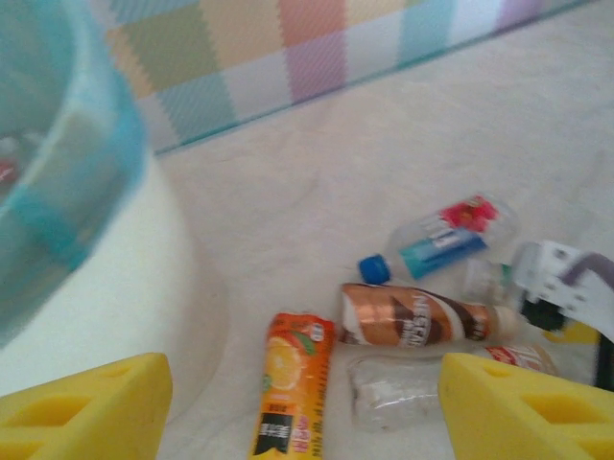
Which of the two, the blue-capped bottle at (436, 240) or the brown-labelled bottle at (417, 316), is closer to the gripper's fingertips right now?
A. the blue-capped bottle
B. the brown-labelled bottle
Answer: B
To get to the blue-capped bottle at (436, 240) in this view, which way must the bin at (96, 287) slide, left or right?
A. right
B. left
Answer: A
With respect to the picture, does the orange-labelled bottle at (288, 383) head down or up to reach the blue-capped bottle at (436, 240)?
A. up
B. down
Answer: A
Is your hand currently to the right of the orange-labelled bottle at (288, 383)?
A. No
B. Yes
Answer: B
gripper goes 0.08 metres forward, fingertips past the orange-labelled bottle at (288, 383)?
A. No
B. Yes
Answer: A
